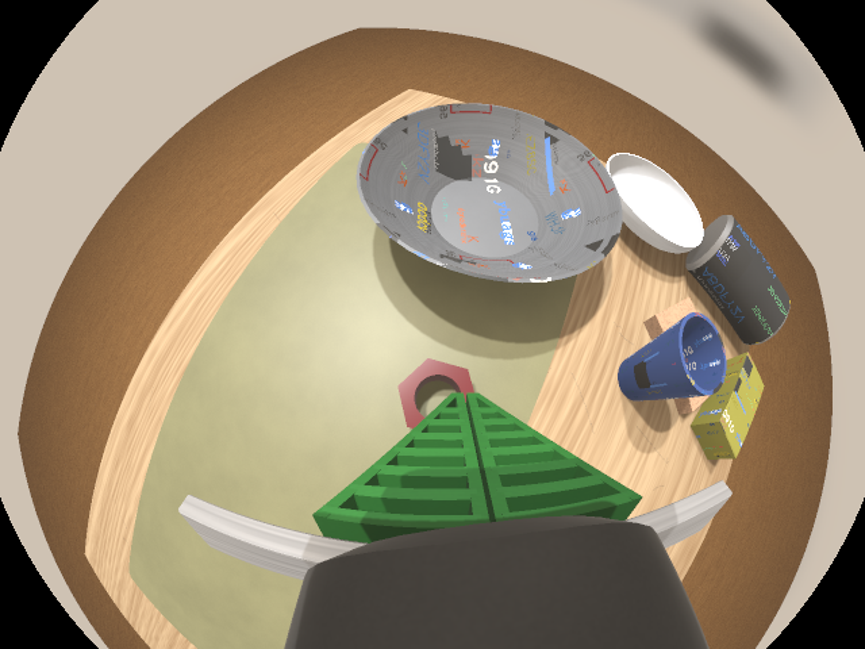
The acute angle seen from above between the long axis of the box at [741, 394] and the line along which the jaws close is 36 deg.
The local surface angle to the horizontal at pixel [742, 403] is 0 deg.
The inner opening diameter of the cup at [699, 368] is 1.6 inches.
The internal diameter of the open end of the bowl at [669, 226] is 4.5 inches.
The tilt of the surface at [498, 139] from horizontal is 47 deg.
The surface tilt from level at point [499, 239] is 0 deg.
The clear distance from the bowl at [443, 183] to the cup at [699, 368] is 2.2 inches.
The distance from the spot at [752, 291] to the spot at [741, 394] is 3.4 inches.
